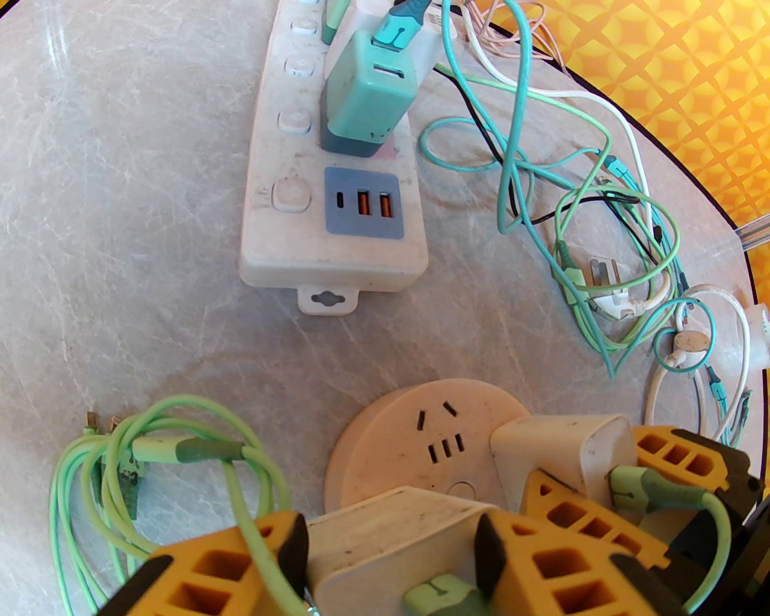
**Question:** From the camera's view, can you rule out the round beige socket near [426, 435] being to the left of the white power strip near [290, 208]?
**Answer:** Yes.

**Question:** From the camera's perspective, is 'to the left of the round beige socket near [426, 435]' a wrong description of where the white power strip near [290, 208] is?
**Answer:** No.

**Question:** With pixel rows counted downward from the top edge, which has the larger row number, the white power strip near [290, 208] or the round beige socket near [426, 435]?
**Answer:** The round beige socket.

